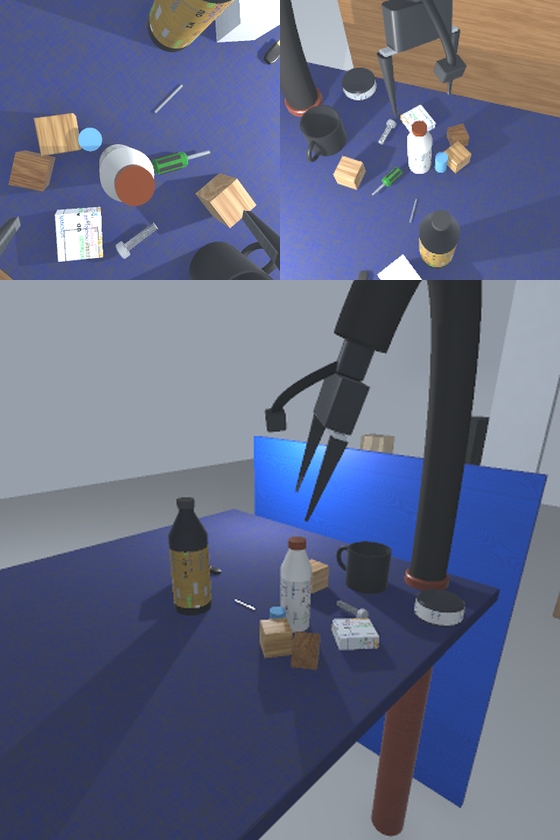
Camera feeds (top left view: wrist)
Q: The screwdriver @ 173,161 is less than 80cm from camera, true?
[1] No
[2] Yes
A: [2] Yes
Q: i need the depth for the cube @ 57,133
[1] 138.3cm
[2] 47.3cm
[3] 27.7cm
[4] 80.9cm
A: [3] 27.7cm
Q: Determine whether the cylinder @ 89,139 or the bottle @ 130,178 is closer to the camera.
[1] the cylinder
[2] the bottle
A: [2] the bottle
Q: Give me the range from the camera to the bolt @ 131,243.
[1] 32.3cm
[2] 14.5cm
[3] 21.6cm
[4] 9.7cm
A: [1] 32.3cm
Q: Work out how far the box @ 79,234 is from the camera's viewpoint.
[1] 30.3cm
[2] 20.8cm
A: [1] 30.3cm
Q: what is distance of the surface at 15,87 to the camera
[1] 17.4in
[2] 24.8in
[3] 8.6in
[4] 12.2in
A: [4] 12.2in
